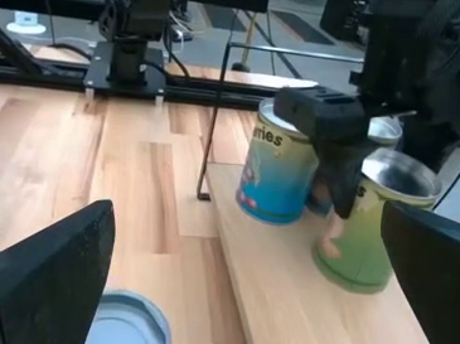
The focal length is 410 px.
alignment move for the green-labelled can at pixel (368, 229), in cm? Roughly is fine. That's 10 cm to the right and 11 cm down.
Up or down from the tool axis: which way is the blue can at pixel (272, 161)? For pointing at the blue can at pixel (272, 161), the required vertical shift in the gripper frame is down.
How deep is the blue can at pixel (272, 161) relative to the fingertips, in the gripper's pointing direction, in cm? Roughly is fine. Something like 23 cm.
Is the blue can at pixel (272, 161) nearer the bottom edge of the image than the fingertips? No.
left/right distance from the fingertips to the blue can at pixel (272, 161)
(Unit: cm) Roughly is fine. Roughly 4 cm to the right for the blue can at pixel (272, 161).
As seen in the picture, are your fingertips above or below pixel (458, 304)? In the picture, the fingertips are above pixel (458, 304).
